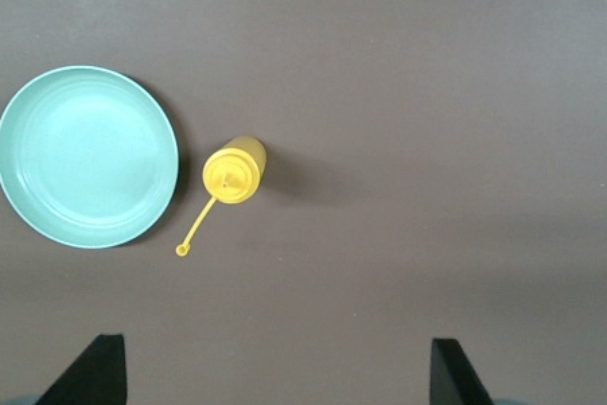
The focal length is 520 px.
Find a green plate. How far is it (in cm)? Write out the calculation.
Position in the image: (88, 151)
Edge pixels: (19, 90), (153, 223)
Size in the image = √((153 - 19)² + (223 - 90)²) = 189 px
Actual size ≈ 19.9 cm
Distance from the camera = focal length × actual size / size in the image = 520 × 19.9 / 189 = 54.8 cm
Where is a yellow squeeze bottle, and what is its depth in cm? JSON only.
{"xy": [234, 170], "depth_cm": 43.1}
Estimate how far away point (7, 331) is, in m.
0.614
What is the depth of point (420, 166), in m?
0.578
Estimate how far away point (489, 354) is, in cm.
61.0
